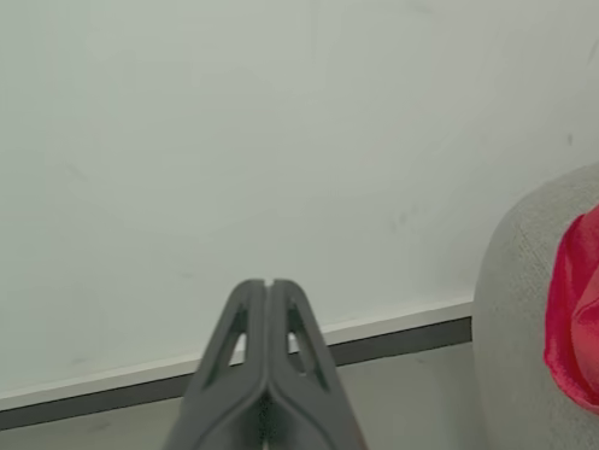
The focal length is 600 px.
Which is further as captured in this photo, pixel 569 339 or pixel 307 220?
pixel 307 220

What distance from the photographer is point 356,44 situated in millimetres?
624

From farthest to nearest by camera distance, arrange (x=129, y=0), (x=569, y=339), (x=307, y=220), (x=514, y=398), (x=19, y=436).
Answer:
(x=19, y=436)
(x=307, y=220)
(x=129, y=0)
(x=514, y=398)
(x=569, y=339)

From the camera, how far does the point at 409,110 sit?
65.6 cm

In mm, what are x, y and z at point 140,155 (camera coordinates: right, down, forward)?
(-187, -81, 683)

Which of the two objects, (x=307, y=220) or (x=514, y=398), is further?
(x=307, y=220)

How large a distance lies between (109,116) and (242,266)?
241 mm

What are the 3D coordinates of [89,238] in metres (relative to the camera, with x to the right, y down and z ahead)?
(-0.267, 0.017, 0.733)

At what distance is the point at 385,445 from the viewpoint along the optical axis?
0.690 metres

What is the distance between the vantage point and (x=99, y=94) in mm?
650

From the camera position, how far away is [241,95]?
25.58 inches

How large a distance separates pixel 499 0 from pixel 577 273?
39.5 cm

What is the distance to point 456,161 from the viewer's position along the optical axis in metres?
0.682

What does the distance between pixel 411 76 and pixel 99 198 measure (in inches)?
15.33

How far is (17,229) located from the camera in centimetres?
72.9

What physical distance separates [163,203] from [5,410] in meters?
0.445

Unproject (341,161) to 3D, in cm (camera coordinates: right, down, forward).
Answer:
(4.7, -7.3, 68.3)

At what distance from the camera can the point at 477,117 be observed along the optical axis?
0.657 metres

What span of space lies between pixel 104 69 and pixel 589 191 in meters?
0.492

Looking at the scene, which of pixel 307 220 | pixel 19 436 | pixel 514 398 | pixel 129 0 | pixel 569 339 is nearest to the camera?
pixel 569 339

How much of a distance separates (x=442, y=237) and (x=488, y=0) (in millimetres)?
269

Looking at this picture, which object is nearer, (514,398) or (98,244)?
(514,398)

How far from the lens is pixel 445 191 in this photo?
0.699 meters
